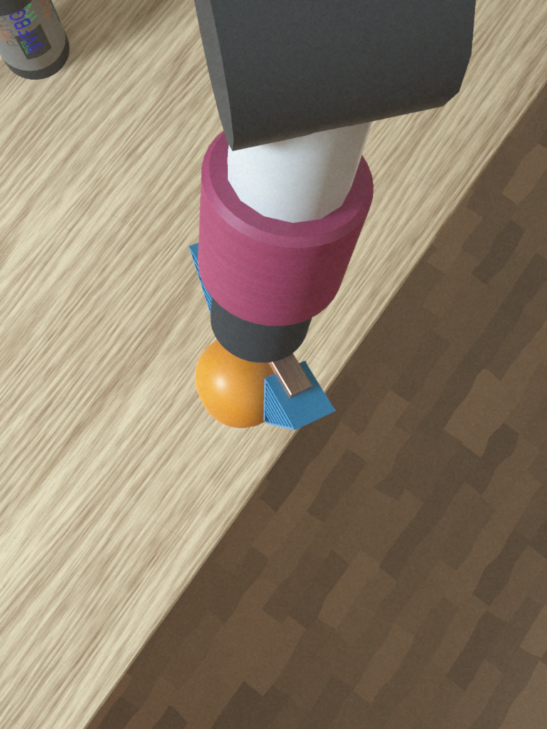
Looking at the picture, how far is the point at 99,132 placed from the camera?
0.617 m

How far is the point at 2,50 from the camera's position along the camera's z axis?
0.582 meters

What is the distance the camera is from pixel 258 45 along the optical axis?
0.603ft

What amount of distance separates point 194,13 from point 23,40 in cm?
16.4

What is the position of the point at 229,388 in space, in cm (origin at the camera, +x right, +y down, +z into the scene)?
(-2.7, 1.5, 41.8)

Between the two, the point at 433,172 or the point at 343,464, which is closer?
the point at 433,172

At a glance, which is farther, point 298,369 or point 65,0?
point 65,0

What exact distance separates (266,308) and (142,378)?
1.014ft

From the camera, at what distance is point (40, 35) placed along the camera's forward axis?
570 millimetres

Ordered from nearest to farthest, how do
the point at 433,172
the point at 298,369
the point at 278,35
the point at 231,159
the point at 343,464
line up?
the point at 278,35 < the point at 231,159 < the point at 298,369 < the point at 433,172 < the point at 343,464

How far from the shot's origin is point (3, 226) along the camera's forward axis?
602mm

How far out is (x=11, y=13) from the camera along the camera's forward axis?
1.742ft

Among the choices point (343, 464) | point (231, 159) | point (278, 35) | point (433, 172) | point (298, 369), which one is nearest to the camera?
point (278, 35)

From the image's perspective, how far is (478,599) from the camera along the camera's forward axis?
57.13 inches

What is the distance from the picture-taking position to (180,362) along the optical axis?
1.943 ft

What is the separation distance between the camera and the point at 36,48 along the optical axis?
1.900ft

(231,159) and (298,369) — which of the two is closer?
(231,159)

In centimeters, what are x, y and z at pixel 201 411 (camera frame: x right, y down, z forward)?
(-6.3, 4.1, 58.7)

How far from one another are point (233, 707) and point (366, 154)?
1.213 metres

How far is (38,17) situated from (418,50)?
1.544 feet

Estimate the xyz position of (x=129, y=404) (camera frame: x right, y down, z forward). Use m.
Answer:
(-0.125, 0.035, 0.586)

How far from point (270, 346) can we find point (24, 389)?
1.042ft

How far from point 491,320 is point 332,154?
1384 millimetres
